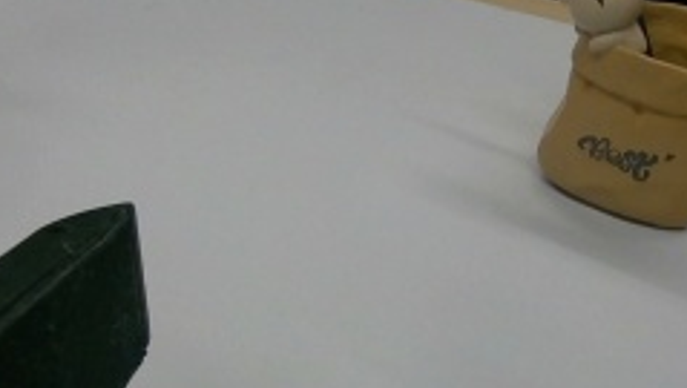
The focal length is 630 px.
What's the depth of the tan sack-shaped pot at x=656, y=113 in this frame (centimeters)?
Around 23.5cm
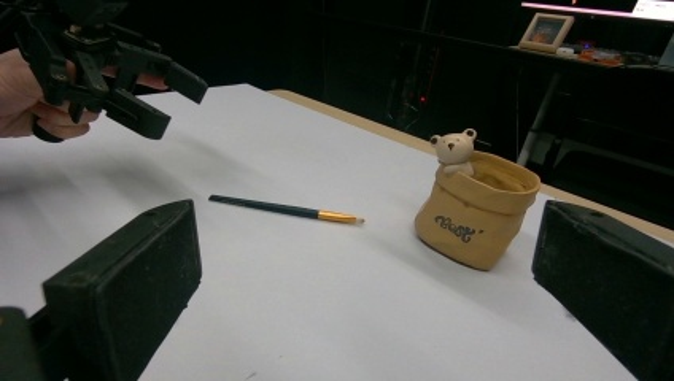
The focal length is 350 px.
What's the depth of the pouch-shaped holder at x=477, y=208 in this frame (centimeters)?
Around 26.1cm
